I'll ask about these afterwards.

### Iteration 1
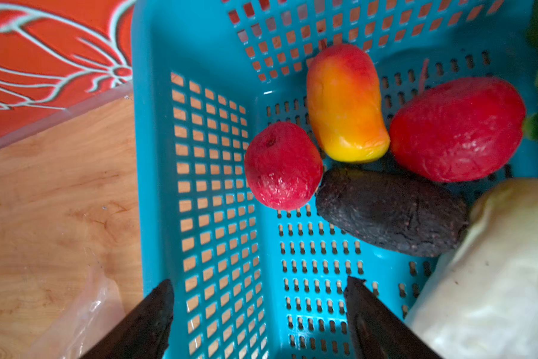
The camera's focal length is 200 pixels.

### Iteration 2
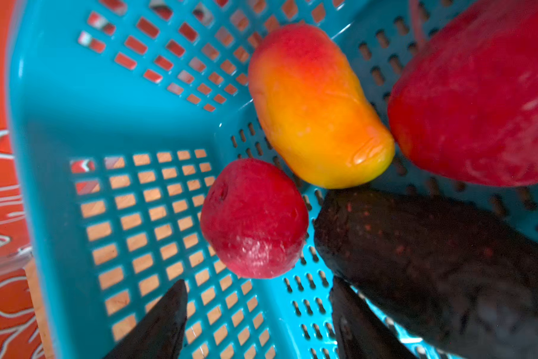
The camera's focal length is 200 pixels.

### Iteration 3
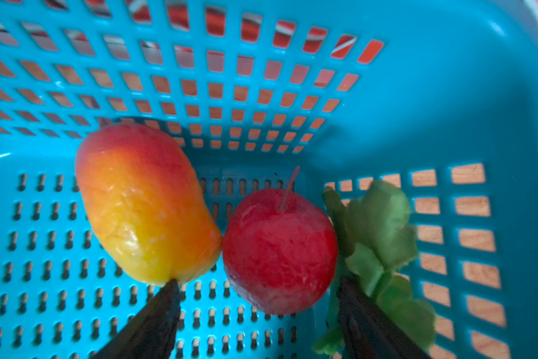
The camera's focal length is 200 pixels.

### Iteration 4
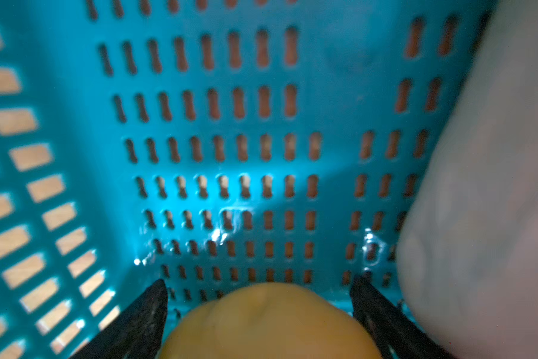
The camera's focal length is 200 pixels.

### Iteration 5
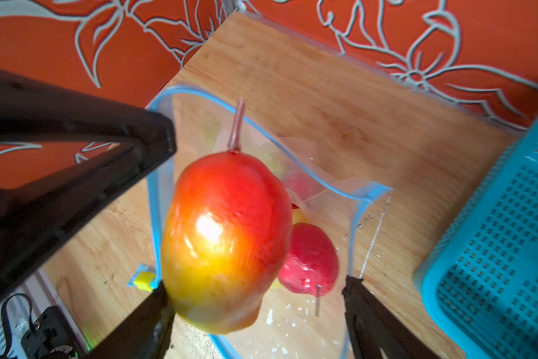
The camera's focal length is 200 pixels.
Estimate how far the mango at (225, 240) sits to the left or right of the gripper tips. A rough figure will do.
Left: 10mm.
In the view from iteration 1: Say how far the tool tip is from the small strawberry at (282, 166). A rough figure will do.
68mm.
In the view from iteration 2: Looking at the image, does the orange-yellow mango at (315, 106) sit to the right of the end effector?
Yes.
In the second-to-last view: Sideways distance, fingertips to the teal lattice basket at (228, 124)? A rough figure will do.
Left: 11mm.
